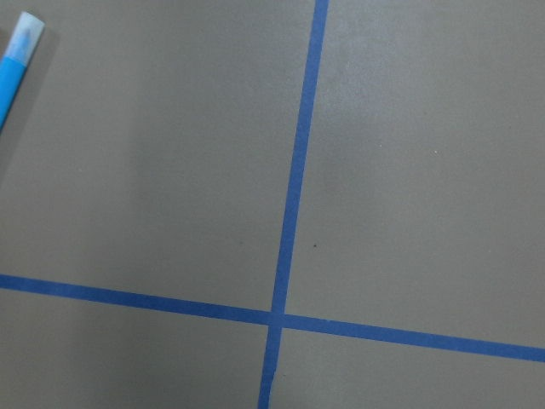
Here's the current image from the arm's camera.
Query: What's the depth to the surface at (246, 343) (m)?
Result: That's 0.286 m.
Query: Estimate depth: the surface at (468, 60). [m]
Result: Depth: 0.301 m.
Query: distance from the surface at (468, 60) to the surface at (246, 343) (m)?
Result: 0.272 m
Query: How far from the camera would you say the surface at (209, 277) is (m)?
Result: Maybe 0.288 m.
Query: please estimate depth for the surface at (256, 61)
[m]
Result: Somewhere near 0.298 m.
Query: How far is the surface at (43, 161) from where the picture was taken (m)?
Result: Approximately 0.291 m.
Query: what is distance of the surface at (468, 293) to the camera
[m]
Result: 0.291 m.
